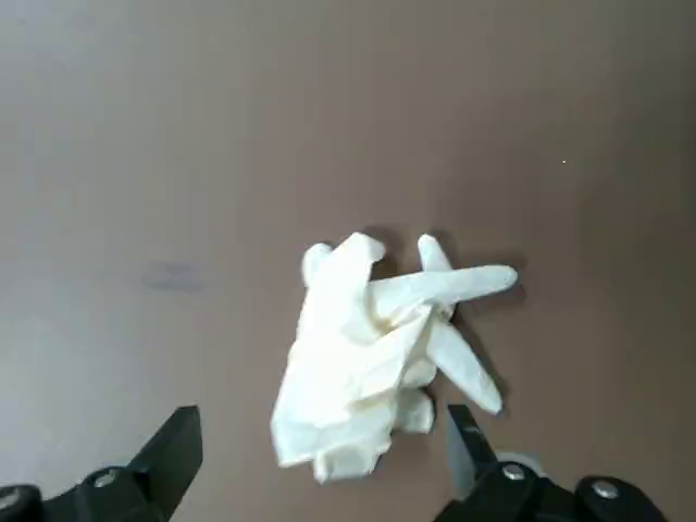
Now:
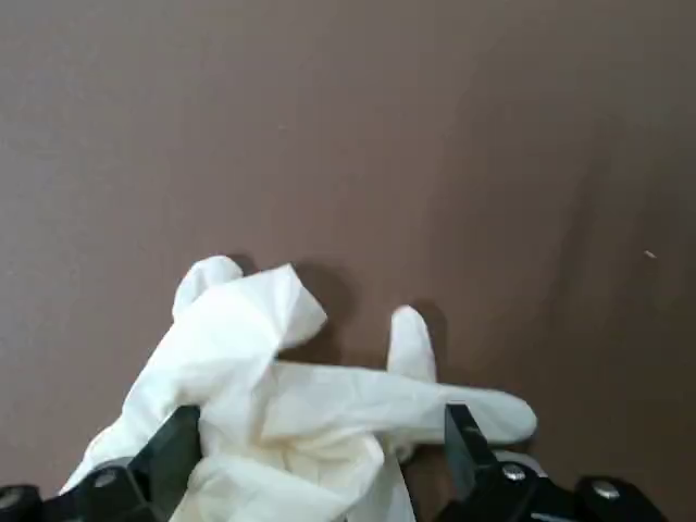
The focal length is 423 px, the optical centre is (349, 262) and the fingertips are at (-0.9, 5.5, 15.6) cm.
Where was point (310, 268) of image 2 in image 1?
[373, 229]
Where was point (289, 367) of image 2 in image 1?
[376, 282]
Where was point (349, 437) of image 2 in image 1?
[414, 309]
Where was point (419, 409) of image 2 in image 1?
[446, 283]
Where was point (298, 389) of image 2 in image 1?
[383, 292]
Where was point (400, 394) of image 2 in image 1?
[434, 280]
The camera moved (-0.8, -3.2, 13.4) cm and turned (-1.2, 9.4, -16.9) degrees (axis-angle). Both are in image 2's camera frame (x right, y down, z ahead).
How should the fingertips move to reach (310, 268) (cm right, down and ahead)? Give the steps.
Match in image 1: (373, 229)
Lens distortion: small
Corrected for the turn = (373, 229) rotated by (1.2, -9.4, 16.9) degrees = (314, 218)
Parallax in y = 218 - 268 = -50 px
Pixels from centre = 218 - 262 = -44 px
Depth = (focal length * move down - pixels from centre * move ahead) / parallax = (423 * (-3.2) - (-44) * 13.4) / (-50) = (-1353.6 - (-589.6)) / (-50) = -764 / (-50) = 15.3 cm
Right of the camera = (x - centre x) * depth / focal length = (310 - 349) * 15.3 / 423 = -1.4 cm
Down from the camera = (y - centre y) * depth / focal length = (268 - 262) * 15.3 / 423 = 0.2 cm
Offset = (right, down, depth) - fingertips = (-1.4, 0.2, 15.3) - (-0.9, 5.5, 15.6) = (-0.5, -5.3, -0.3) cm
Between the fingers? no
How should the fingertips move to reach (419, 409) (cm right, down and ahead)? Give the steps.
Match in image 1: (446, 283)
Lens distortion: small
Corrected for the turn = (446, 283) rotated by (1.2, -9.4, 16.9) degrees = (367, 290)
Parallax in y = 290 - 409 = -119 px
Pixels from centre = 290 - 262 = 28 px
Depth = (focal length * move down - pixels from centre * move ahead) / parallax = (423 * (-3.2) - 28 * 13.4) / (-119) = (-1353.6 - 375.2) / (-119) = -1728.8 / (-119) = 14.5 cm
Right of the camera = (x - centre x) * depth / focal length = (419 - 349) * 14.5 / 423 = 2.4 cm
Down from the camera = (y - centre y) * depth / focal length = (409 - 262) * 14.5 / 423 = 5.0 cm
Offset = (right, down, depth) - fingertips = (2.4, 5.0, 14.5) - (-0.9, 5.5, 15.6) = (3.3, -0.5, -1.1) cm
Between the fingers? maybe
